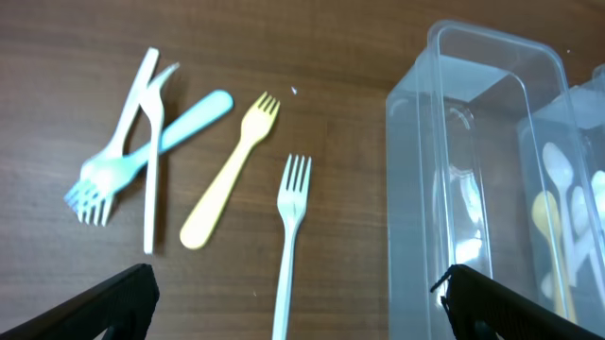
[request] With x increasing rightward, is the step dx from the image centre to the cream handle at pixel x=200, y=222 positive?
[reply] No.
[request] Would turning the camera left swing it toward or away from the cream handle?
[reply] Toward.
